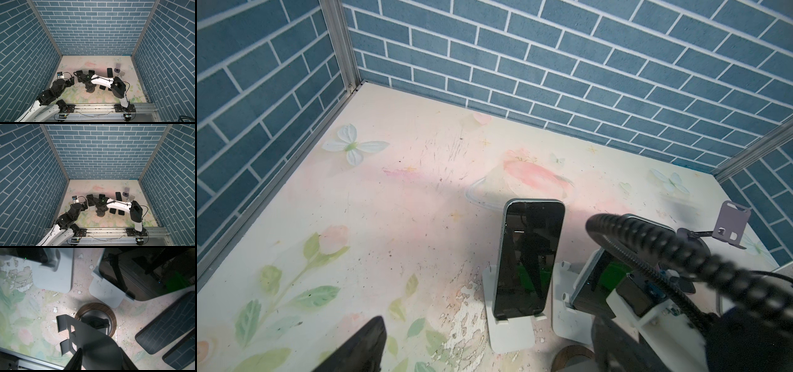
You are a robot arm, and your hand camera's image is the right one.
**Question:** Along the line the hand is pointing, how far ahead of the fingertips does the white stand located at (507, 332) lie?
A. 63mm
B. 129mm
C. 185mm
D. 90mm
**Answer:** B

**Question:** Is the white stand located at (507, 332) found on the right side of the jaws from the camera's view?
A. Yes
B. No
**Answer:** A

